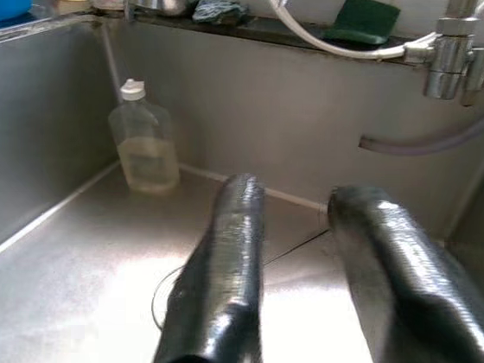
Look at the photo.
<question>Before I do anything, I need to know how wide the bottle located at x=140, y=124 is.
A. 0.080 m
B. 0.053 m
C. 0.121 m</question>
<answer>A.</answer>
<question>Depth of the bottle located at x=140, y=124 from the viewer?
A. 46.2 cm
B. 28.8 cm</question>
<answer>A.</answer>
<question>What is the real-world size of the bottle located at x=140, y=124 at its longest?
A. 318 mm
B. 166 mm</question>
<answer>B.</answer>
